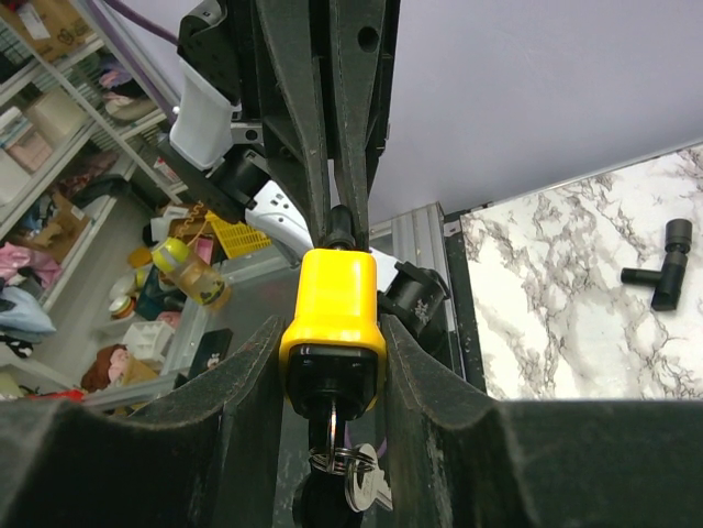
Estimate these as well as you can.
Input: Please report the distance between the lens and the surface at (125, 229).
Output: About 105.7 inches from the camera.
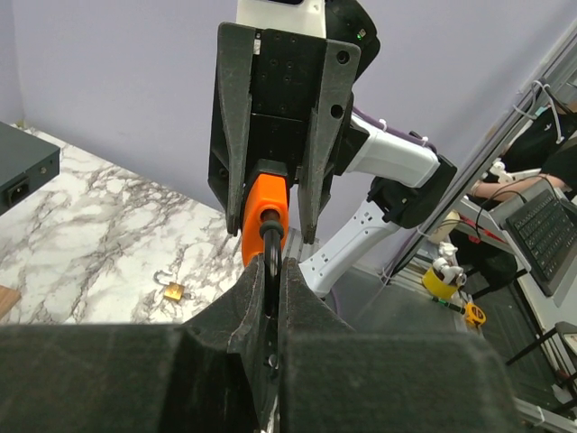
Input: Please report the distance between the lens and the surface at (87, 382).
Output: About 1.2 inches from the camera.
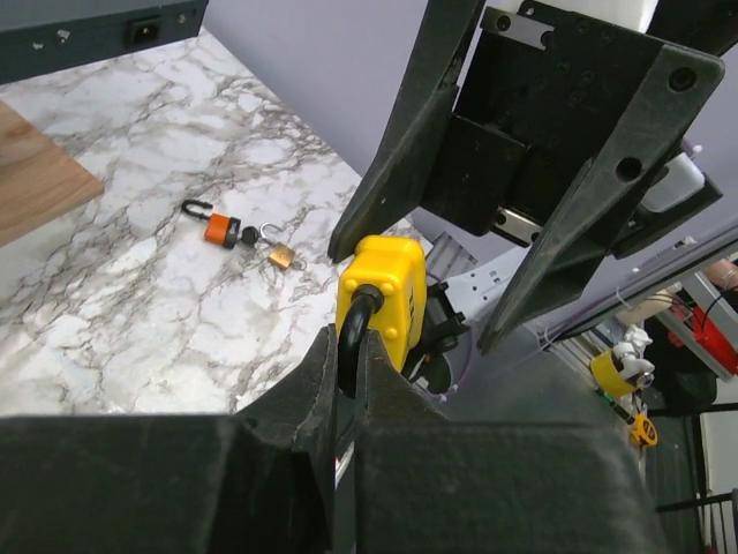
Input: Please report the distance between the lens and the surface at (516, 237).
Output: About 8.6 inches from the camera.
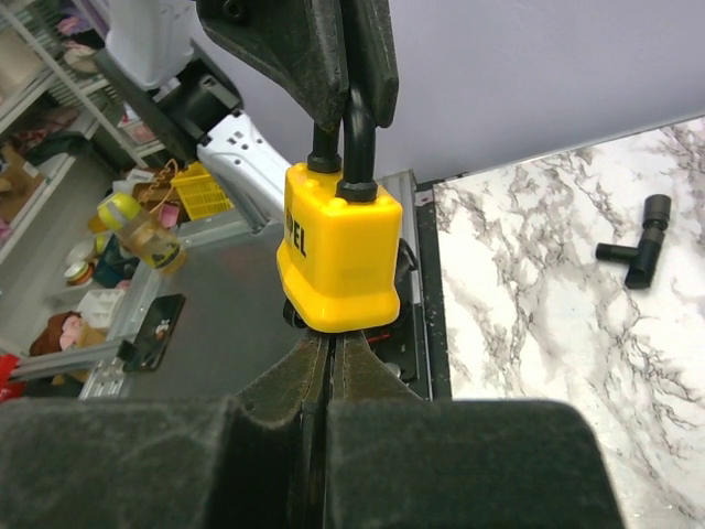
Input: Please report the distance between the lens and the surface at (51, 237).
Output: About 91.5 inches from the camera.
